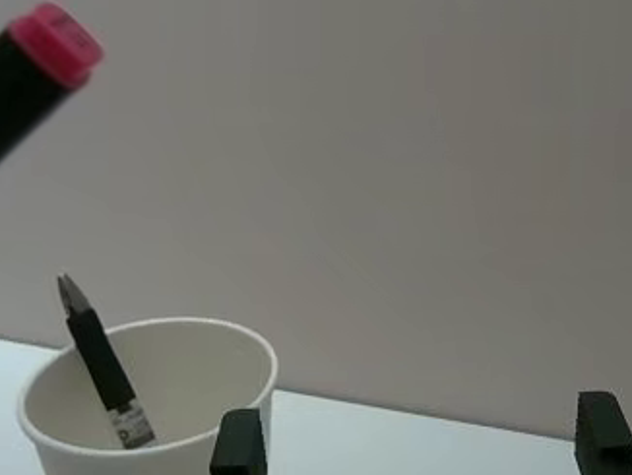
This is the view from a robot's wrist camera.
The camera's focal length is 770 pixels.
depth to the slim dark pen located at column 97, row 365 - 0.311 metres
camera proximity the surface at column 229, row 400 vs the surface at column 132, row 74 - the surface at column 229, row 400
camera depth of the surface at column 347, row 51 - 0.381 metres
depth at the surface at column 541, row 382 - 0.422 metres
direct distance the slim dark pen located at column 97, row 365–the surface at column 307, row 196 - 0.159 metres
